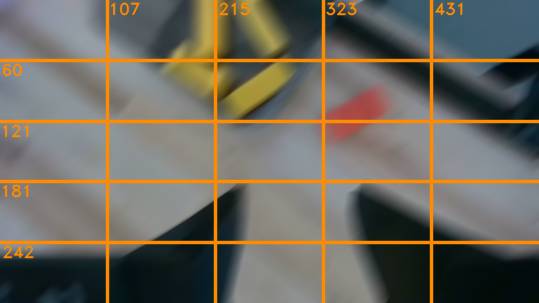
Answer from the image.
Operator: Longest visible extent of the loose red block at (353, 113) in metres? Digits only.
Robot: 0.063
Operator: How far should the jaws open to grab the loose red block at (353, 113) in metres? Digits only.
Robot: 0.030
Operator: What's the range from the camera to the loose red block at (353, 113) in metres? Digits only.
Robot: 0.274
